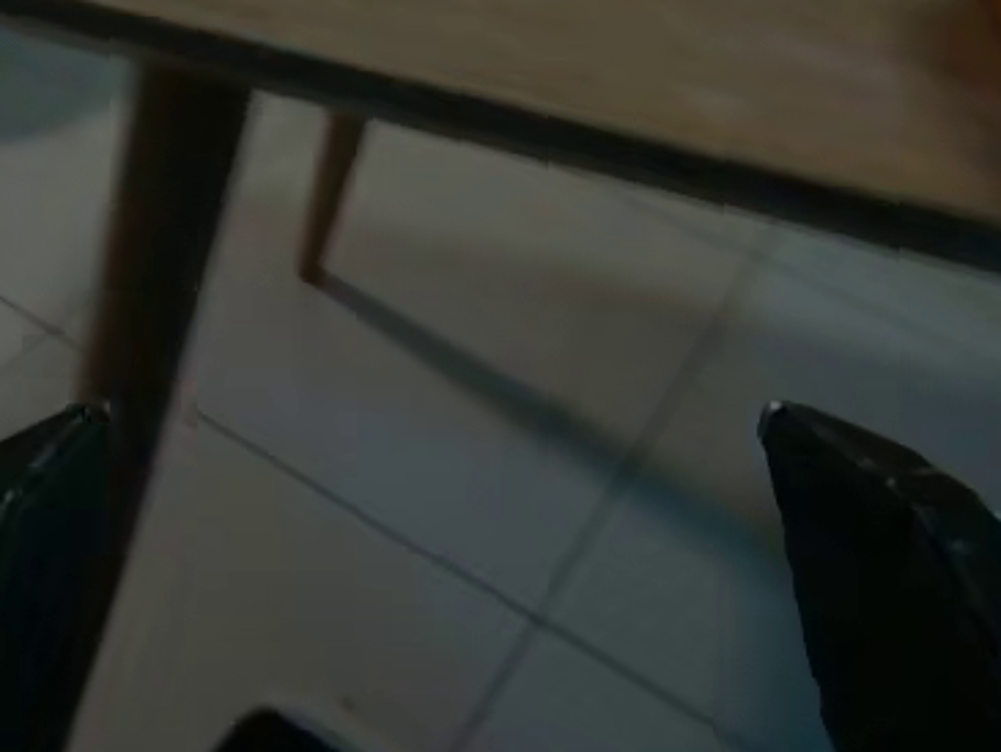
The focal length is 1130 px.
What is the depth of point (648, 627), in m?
0.935
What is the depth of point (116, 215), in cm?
44.0
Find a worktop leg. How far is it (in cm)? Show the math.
Position in the image: (174, 171)
Endpoints: (100, 301), (191, 323)
Size in pixels = √((191 - 100)² + (323 - 301)²) = 94 px
Real size ≈ 3.8 cm
Distance from the camera = focal length · real size / size in pixels = 1130 · 3.8 / 94 = 45.7 cm
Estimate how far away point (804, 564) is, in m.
0.105
